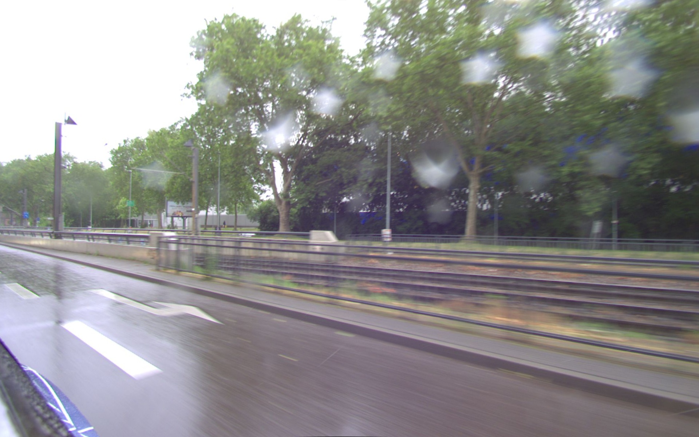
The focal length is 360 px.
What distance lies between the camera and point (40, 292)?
8231mm

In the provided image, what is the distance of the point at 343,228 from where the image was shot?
4624 centimetres

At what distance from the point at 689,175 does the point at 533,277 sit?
26.6 metres

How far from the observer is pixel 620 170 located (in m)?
32.9

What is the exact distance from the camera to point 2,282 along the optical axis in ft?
31.9

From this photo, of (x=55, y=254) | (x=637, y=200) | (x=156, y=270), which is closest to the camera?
(x=156, y=270)

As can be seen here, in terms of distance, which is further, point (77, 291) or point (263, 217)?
point (263, 217)

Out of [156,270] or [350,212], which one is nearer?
[156,270]

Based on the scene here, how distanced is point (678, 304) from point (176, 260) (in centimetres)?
1242

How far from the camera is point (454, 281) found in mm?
10705

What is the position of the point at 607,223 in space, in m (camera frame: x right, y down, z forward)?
(21.10, 0.51, 29.12)

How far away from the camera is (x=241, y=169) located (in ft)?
134

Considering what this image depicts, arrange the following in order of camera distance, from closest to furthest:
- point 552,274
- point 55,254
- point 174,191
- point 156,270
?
point 156,270 < point 552,274 < point 55,254 < point 174,191

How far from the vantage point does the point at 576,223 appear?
96.6 ft

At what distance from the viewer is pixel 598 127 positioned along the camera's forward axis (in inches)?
816

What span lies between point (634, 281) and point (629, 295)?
276 centimetres

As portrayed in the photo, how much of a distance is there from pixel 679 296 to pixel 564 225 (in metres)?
25.7

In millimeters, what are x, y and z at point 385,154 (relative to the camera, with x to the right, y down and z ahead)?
(3774, -5506, 32911)

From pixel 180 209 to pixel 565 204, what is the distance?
155ft

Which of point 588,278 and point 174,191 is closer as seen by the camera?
point 588,278

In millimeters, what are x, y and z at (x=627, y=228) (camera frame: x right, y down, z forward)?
(21747, 804, 27837)

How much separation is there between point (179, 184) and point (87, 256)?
97.4 feet

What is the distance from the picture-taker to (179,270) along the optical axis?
9.50m
